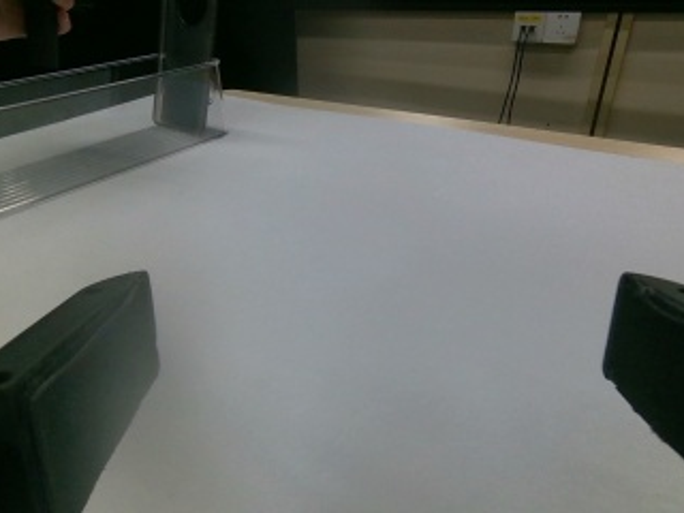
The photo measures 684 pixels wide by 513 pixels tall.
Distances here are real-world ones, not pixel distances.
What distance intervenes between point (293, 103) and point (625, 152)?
0.375 metres

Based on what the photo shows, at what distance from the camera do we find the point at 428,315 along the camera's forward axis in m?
0.223

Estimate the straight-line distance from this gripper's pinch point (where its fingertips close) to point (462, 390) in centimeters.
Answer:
9.4

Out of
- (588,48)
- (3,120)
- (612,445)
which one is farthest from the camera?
(588,48)

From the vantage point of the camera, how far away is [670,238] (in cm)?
27.0

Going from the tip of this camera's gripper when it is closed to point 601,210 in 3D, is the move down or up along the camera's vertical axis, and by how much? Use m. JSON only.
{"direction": "up", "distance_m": 0.036}

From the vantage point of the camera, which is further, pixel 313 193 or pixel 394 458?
pixel 313 193

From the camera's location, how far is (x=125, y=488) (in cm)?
15.5

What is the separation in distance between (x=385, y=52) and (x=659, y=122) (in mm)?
861

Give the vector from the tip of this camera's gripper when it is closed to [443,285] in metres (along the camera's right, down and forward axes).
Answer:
(0.045, 0.009, 0.131)

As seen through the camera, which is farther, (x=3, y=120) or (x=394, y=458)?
(x=3, y=120)

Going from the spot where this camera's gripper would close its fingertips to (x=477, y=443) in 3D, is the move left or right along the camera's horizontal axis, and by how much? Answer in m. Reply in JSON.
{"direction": "right", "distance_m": 0.040}

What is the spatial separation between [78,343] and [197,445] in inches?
4.71

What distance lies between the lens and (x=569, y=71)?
1.354m

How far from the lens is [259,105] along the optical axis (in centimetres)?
57.1

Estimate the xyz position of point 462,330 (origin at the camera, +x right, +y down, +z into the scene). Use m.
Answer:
(0.055, 0.034, 0.213)

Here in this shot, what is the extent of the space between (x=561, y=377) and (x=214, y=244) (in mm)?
204

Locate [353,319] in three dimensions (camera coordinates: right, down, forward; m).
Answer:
(0.005, 0.030, 0.224)

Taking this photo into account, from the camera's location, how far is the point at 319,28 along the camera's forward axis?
1.661 metres

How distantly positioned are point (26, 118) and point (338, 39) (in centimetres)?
149.5

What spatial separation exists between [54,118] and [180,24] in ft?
0.543

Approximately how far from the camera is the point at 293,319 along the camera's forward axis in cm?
22.6

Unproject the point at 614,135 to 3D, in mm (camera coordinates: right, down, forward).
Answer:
(816, -362, 1394)

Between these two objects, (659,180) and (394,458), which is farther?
(659,180)

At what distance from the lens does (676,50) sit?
4.028 feet

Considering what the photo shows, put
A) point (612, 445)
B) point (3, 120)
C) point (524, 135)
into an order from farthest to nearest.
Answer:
point (524, 135)
point (3, 120)
point (612, 445)

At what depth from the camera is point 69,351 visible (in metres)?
0.062
